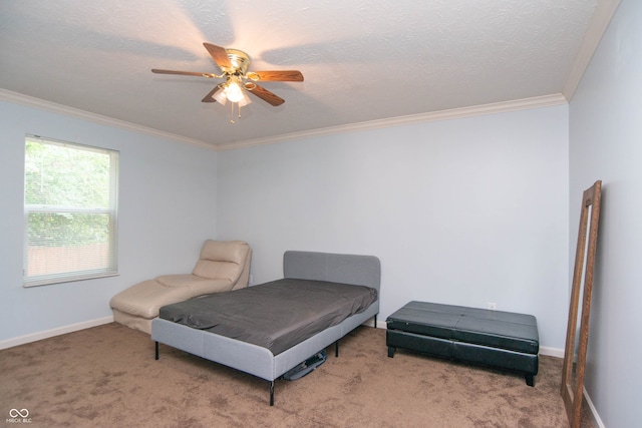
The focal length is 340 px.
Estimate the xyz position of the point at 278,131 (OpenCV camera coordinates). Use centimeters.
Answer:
(-60, -116, 477)

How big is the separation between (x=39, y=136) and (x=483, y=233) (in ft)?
16.0

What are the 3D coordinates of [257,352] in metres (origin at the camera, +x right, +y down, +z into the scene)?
(-0.46, 0.99, 2.44)

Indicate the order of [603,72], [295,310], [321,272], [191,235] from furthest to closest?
[191,235], [321,272], [295,310], [603,72]

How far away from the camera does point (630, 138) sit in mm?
1803

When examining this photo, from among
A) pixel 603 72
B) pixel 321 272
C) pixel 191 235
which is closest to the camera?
pixel 603 72

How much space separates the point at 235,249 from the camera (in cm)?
498

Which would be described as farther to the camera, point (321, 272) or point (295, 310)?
point (321, 272)

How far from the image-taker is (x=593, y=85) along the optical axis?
97.3 inches

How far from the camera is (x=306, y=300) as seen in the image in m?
3.35

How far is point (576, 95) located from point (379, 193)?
6.93ft

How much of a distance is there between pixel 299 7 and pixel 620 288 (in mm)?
2421

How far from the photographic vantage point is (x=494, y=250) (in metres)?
3.56

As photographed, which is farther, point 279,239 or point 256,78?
point 279,239

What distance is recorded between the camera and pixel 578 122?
9.66 feet

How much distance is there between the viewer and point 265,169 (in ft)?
17.1

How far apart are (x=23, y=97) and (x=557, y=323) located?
5.79 meters

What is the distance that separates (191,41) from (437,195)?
2.88 meters

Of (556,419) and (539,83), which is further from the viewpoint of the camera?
(539,83)

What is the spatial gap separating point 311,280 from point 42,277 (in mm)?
3029

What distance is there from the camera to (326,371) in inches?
117

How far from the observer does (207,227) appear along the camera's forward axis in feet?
18.4

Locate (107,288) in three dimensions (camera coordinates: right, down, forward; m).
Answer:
(-2.66, 0.93, 4.24)
